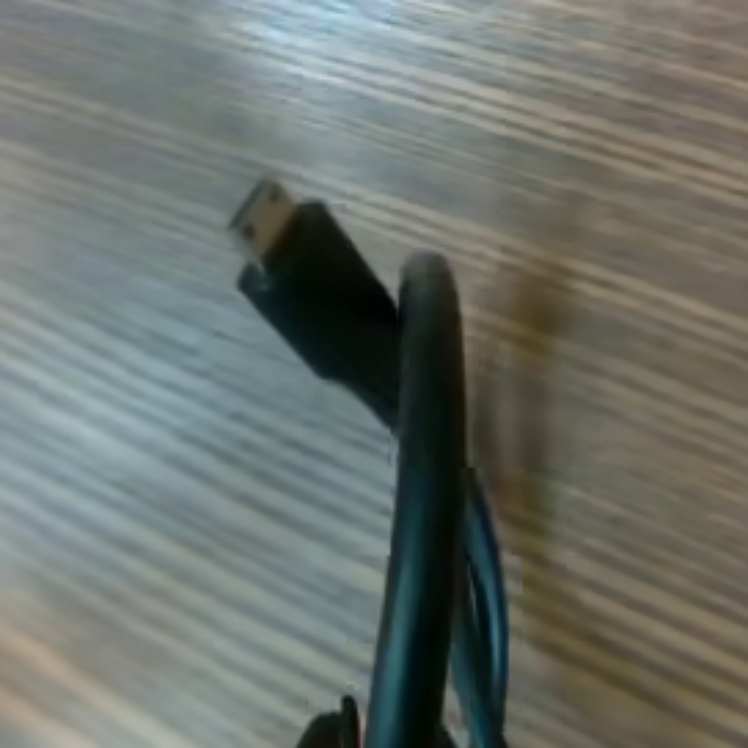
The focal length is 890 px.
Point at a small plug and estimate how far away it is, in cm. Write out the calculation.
Pixel: (295, 251)
Edge pixels: (282, 337), (373, 269)
Apparent size = sqrt((373 - 282)^2 + (337 - 269)^2) = 114 px
True size ≈ 1.4 cm
Depth = focal length * true size / apparent size = 890 * 1.4 / 114 = 10.9 cm
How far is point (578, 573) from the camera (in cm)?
15.5
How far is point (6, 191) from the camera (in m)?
0.19
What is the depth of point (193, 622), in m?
0.20
